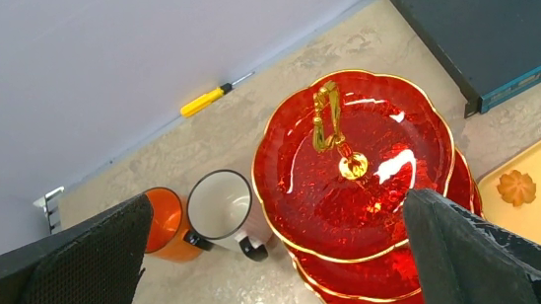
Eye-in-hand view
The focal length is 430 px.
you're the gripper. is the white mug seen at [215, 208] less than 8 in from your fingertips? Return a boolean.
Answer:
false
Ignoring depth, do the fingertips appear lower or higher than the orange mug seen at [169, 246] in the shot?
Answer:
higher
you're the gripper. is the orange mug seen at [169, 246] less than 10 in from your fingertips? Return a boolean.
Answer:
false
